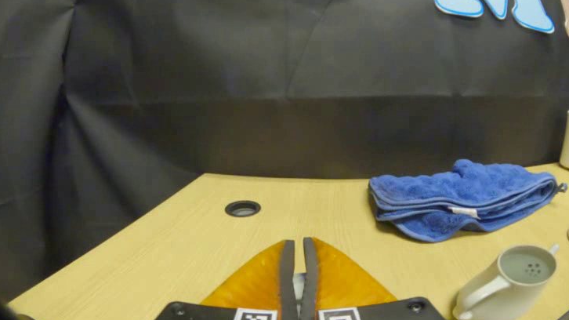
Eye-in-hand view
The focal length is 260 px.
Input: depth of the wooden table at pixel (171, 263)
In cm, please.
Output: 24.2cm
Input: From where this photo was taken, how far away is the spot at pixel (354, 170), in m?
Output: 0.490m
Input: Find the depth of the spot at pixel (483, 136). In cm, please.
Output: 40.9cm
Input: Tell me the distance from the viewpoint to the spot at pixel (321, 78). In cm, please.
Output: 42.8cm
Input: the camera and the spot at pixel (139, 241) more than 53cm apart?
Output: Nope
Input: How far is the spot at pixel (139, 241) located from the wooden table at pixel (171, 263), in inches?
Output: 2.7in
